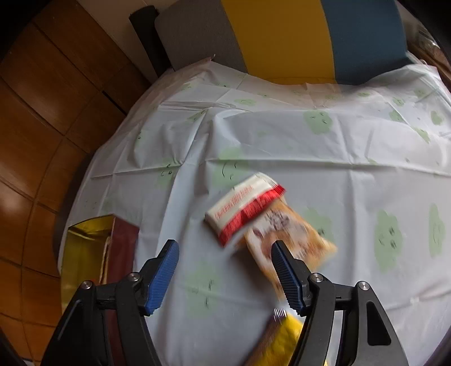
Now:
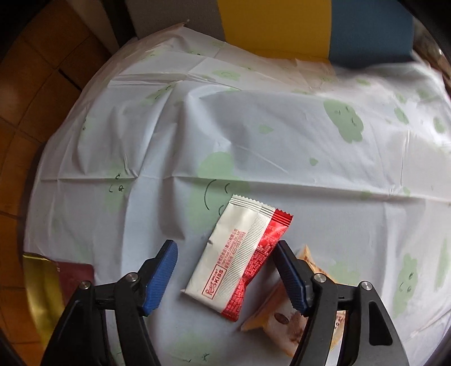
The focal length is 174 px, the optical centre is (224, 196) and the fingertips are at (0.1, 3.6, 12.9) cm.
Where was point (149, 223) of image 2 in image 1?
[187, 190]
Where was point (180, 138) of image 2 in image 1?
[210, 141]
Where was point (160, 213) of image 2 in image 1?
[195, 183]
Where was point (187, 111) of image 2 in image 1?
[214, 125]
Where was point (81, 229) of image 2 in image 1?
[133, 203]
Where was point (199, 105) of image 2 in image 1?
[223, 122]
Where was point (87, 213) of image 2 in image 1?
[140, 191]
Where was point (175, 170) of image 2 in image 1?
[207, 158]
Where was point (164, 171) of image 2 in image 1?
[200, 160]
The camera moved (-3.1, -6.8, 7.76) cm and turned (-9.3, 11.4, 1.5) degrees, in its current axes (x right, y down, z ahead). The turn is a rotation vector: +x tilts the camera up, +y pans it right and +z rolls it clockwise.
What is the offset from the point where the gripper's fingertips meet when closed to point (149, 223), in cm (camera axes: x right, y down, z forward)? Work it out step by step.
Same point in image 1: (187, 190)
Lens distortion: small
With the camera's turn undone = (187, 190) rotated by (9.3, -11.4, -1.5) degrees = (147, 161)
Disparity in y = 161 - 223 = -62 px
Pixels from centre = 161 - 196 = -35 px
Depth = (focal length * move down - pixels from centre * move ahead) / disparity = (174 * (-6.8) - (-35) * 7.76) / (-62) = (-1183.2 - (-271.6)) / (-62) = -911.6 / (-62) = 14.7 cm
Right of the camera ≈ -6.8 cm
Down from the camera ≈ 2.4 cm
Offset = (right, down, depth) - fingertips = (-6.8, 2.4, 14.7) - (0.1, 3.6, 12.9) = (-6.9, -1.2, 1.8) cm
Is that point where the fingertips would close? no
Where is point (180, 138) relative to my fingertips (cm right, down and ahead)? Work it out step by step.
Same point in image 1: (210, 141)
Lens distortion: small
With the camera's turn undone = (210, 141) rotated by (9.3, -11.4, -1.5) degrees = (170, 106)
Disparity in y = 106 - 138 = -32 px
Pixels from centre = 106 - 196 = -90 px
Depth = (focal length * move down - pixels from centre * move ahead) / disparity = (174 * (-6.8) - (-90) * 7.76) / (-32) = (-1183.2 - (-698.4)) / (-32) = -484.8 / (-32) = 15.2 cm
Right of the camera ≈ -4.0 cm
Down from the camera ≈ -5.4 cm
Offset = (right, down, depth) - fingertips = (-4.0, -5.4, 15.2) - (0.1, 3.6, 12.9) = (-4.1, -9.0, 2.3) cm
Is that point where the fingertips would close? no
